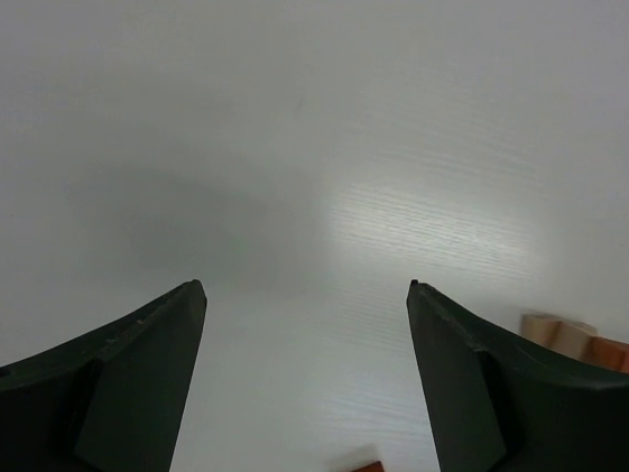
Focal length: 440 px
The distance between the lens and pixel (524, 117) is 12 inches.
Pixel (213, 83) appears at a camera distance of 12 inches.
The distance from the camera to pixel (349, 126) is 12 inches.
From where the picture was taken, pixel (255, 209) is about 12 inches away.
